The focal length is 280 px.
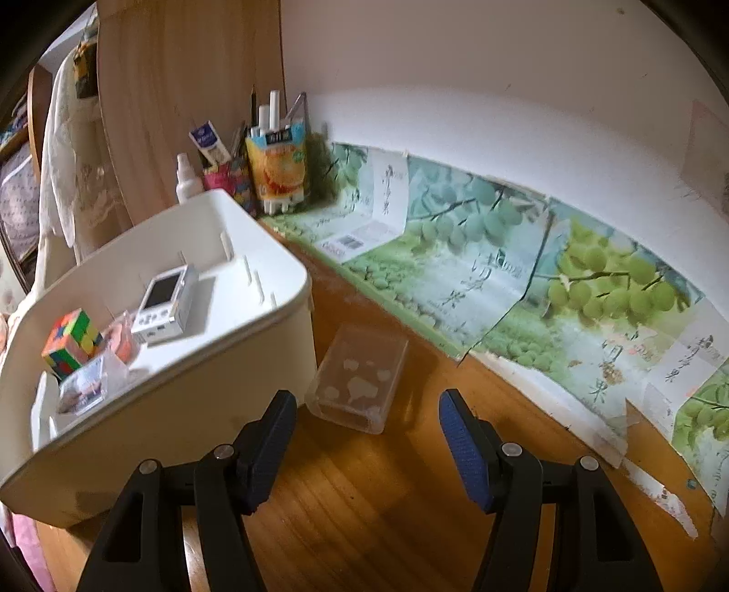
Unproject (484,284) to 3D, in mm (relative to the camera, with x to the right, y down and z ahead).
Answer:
(109, -35, 249)

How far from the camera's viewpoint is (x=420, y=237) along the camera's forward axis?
0.994 feet

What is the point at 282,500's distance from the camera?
12.7 centimetres

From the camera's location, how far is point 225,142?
321mm

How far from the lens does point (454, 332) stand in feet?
0.688

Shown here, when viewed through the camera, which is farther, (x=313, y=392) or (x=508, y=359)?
(x=508, y=359)

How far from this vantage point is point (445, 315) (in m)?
0.223

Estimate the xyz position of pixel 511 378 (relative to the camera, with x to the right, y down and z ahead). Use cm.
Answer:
(10.1, 4.0, 17.8)

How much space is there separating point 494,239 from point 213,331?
0.866 ft

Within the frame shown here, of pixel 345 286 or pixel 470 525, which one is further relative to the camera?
pixel 345 286

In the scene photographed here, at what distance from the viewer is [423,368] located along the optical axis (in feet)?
0.621

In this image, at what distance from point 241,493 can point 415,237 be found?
29.7 centimetres

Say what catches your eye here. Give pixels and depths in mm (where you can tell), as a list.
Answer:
- clear plastic box (356, 382)
- bin (182, 401): 99 mm

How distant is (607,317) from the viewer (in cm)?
17.4

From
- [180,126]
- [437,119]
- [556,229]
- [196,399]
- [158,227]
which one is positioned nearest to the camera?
[196,399]

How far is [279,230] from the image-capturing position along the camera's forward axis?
344mm

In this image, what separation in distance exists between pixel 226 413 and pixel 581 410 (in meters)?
0.227

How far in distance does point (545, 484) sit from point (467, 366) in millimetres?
130
